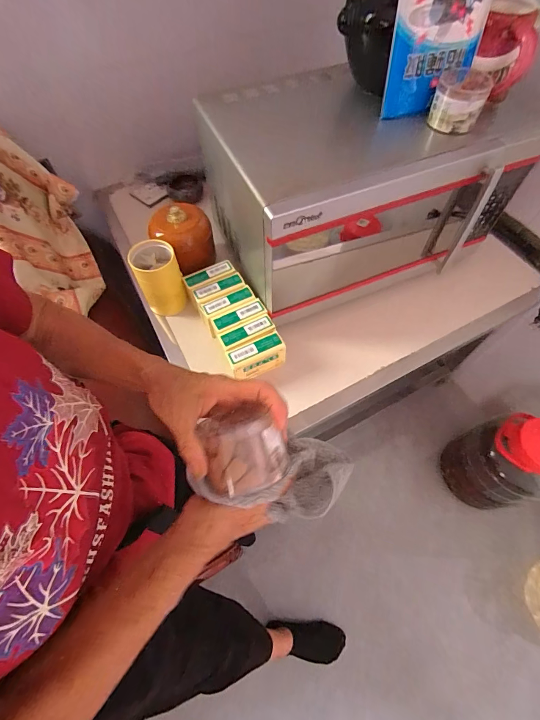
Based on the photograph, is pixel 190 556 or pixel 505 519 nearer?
pixel 190 556

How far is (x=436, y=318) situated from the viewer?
2.347 feet

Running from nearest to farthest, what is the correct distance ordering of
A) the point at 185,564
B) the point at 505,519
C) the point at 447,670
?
the point at 185,564, the point at 447,670, the point at 505,519

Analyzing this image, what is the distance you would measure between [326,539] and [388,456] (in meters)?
0.33

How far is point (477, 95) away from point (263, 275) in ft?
1.40

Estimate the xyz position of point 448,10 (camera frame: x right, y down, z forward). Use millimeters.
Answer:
(253, -495, 484)

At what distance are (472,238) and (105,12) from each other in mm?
1325

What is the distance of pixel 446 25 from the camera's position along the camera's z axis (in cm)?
49.7

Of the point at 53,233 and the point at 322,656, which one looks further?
the point at 322,656

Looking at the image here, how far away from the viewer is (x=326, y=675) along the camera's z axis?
85.2cm

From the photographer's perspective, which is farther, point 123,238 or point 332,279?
point 123,238

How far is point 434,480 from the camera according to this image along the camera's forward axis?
1099 mm

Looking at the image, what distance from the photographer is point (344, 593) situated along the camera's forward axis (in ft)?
3.08

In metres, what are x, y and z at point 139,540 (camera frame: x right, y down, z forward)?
(-0.140, 0.193, 0.365)

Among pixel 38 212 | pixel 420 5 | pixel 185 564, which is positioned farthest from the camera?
pixel 38 212

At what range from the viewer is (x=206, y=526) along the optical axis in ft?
0.97

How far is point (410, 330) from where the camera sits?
2.318 ft

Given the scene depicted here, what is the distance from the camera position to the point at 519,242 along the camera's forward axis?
0.83 meters

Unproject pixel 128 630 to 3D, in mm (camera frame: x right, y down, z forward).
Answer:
(-111, 214, 269)

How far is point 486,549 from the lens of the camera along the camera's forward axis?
1033mm

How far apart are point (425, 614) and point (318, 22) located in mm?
1465

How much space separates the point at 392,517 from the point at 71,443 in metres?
1.02

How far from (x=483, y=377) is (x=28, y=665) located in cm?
121.4
